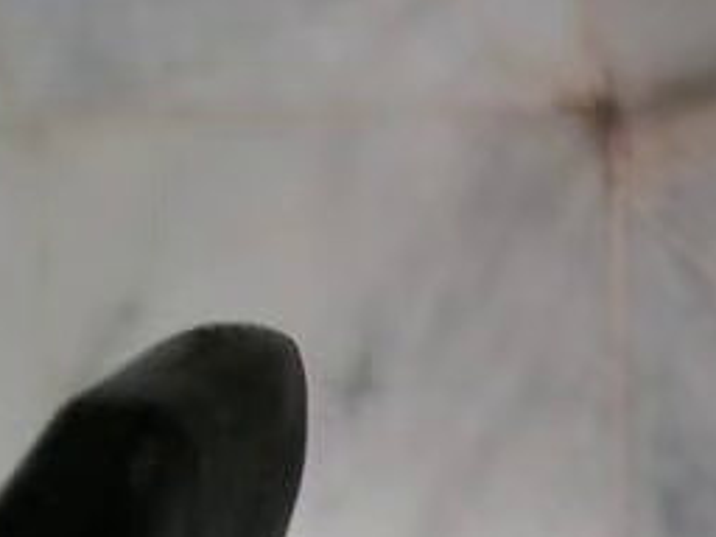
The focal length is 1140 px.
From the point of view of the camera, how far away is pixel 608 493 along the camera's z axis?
65.8 centimetres

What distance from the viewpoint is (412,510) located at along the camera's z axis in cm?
70.3

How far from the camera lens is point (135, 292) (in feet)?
2.624

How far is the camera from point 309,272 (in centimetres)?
72.8

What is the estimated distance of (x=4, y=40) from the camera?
87.5 centimetres

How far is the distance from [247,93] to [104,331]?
0.196m

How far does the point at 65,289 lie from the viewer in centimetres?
83.7

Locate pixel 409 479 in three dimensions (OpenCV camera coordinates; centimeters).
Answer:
(3.3, 13.1, 70.3)

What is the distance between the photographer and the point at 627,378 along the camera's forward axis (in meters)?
0.653

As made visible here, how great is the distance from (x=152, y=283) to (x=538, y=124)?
286 mm

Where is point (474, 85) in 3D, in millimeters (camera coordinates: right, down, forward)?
(71, -111, 685)

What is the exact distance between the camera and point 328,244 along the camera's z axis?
722 millimetres

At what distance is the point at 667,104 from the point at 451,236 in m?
0.152

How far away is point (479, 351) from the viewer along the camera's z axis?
2.251 ft

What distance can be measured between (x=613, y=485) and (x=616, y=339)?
0.285ft

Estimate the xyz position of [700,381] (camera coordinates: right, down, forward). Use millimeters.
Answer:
(199, 66, 638)

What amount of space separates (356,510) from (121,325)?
213 mm
